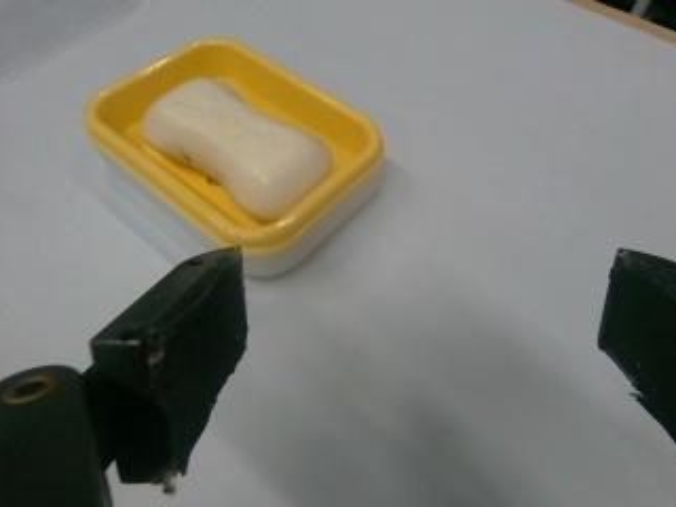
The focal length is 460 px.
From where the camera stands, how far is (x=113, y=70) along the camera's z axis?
0.301 meters

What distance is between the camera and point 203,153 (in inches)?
8.38

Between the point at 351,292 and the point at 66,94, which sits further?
the point at 66,94

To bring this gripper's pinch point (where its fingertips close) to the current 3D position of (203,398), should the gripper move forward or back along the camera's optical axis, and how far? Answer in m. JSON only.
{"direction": "back", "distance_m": 0.034}

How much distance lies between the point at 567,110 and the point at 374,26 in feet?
0.492

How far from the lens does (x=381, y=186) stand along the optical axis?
0.814 feet

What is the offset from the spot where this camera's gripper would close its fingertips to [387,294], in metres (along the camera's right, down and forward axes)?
(0.005, 0.013, 0.101)

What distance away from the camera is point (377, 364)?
194 mm

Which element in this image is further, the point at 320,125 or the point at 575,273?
the point at 320,125

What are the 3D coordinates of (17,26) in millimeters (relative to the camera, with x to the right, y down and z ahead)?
(-214, -153, 327)

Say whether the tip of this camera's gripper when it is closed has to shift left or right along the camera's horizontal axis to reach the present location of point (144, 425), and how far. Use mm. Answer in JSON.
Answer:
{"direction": "left", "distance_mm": 46}

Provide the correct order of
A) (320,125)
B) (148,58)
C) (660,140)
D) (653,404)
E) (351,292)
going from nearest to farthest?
(653,404)
(351,292)
(320,125)
(660,140)
(148,58)

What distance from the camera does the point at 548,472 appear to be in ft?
0.556

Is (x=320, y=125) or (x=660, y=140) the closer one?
(x=320, y=125)

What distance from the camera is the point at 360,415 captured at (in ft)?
0.600

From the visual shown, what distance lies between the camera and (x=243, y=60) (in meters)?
0.254

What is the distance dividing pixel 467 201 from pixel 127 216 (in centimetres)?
17.4

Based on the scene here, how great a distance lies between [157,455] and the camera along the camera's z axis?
0.069 metres

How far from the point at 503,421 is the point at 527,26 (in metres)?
0.298

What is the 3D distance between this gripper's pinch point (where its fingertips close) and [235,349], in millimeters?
46

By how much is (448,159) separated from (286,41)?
0.491 ft

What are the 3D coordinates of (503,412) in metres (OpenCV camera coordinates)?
(0.068, 0.065, 0.182)

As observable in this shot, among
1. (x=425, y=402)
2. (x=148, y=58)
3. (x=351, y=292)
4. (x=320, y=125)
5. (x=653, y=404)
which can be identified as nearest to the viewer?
(x=653, y=404)

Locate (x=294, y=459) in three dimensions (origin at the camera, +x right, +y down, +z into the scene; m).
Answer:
(-0.016, 0.078, 0.175)

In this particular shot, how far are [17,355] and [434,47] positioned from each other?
30.0 centimetres

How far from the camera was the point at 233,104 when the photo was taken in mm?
221

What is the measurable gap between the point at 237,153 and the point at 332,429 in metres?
0.123
